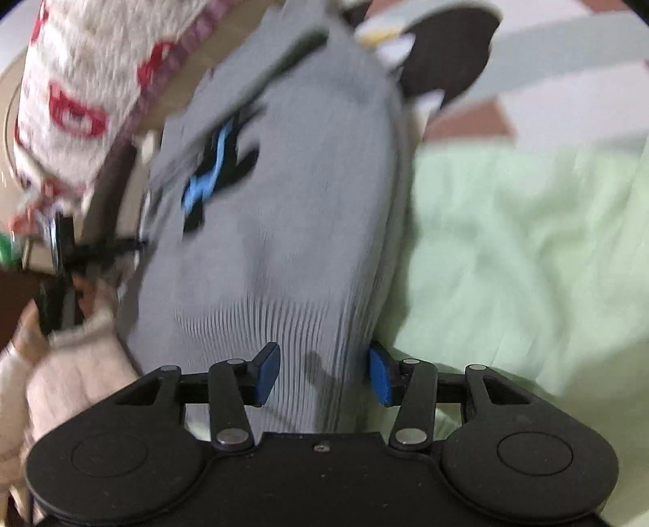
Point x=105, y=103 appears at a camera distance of 516 millimetres.
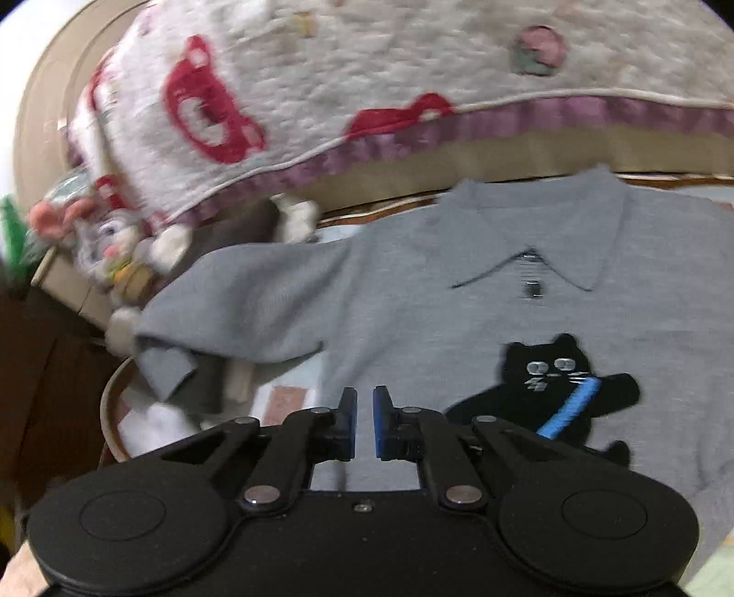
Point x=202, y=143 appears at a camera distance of 517 millimetres.
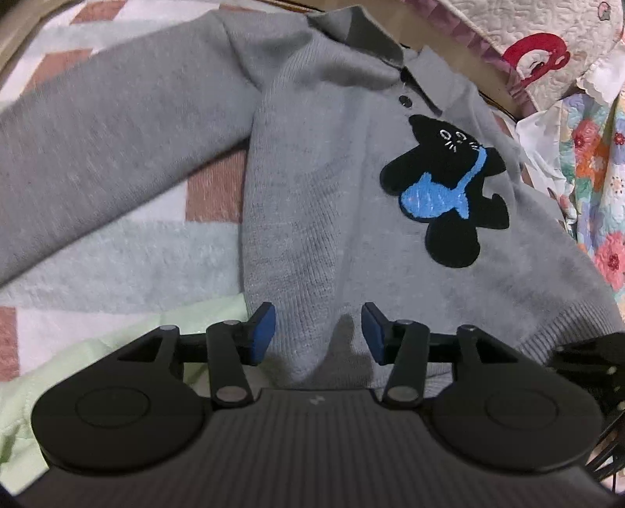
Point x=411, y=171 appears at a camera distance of 262 millimetres.
